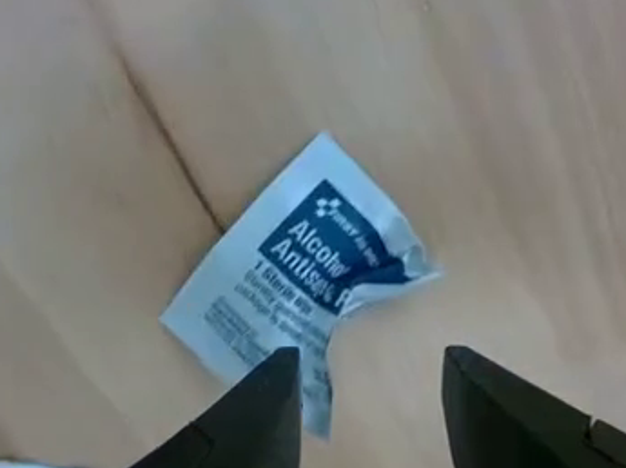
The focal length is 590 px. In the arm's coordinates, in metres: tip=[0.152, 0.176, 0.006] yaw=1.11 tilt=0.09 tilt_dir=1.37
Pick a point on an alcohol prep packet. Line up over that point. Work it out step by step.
Alcohol prep packet: at (300, 276)
Spot straight below the gripper: (373, 336)
Offset right in the picture ≈ -0.015 m
Offset up in the picture ≈ 0.015 m
Picture right, in the arm's axes = (cos(yaw), sin(yaw)) = (cos(1.11), sin(1.11)) = (0.445, 0.896)
Picture up, in the arm's axes = (-sin(yaw), cos(yaw)) = (-0.896, 0.445)
Move = offset right × picture right + offset up × picture up = -0.015 × (0.445, 0.896) + 0.015 × (-0.896, 0.445) = (-0.020, -0.007) m
Goal = tip + move = (0.152, 0.176) + (-0.020, -0.007) = (0.132, 0.169) m
Distance to move = √((-0.020)² + (-0.007)²) = 0.021 m
Lined up before moving (within 0.02 m)? 0.021 ≥ 0.02, so no
